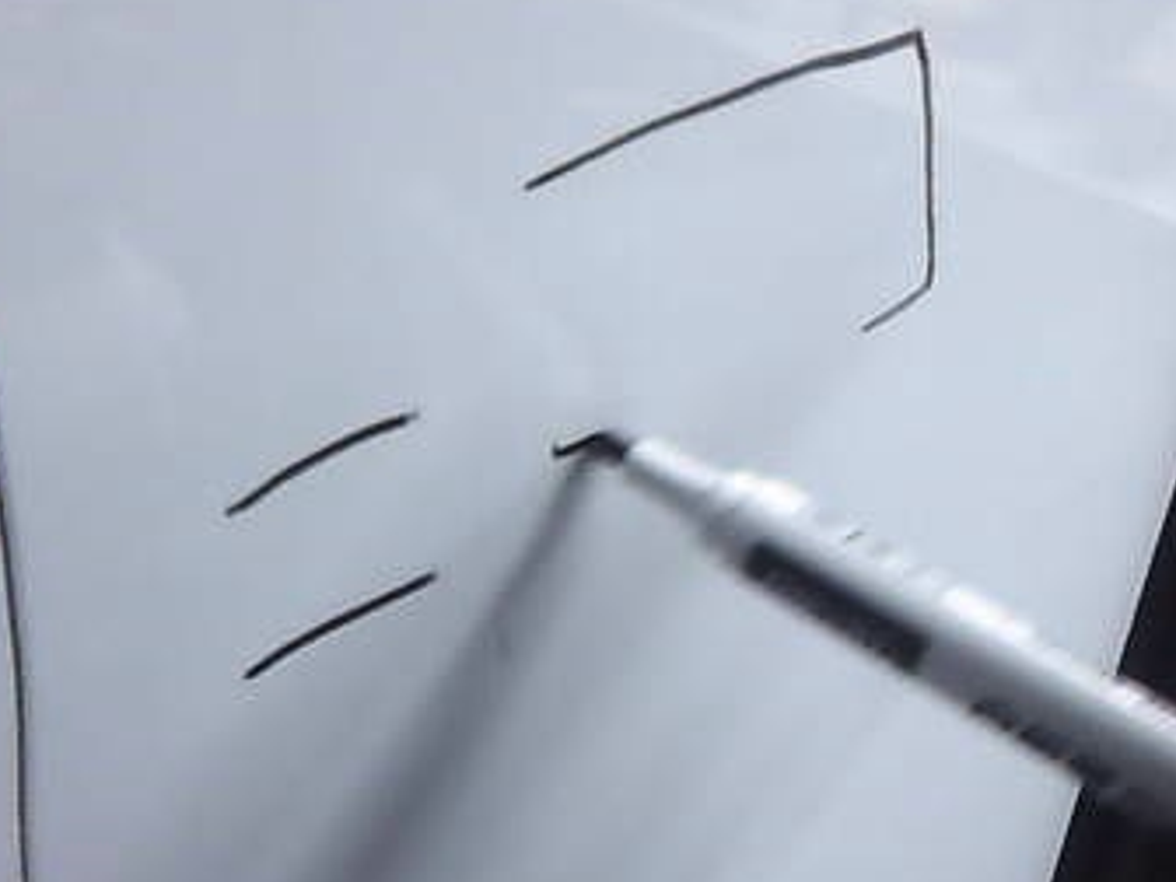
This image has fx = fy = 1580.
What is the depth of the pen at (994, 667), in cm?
22.6
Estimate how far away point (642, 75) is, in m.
0.211
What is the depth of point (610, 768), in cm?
28.8
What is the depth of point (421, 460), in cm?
21.9
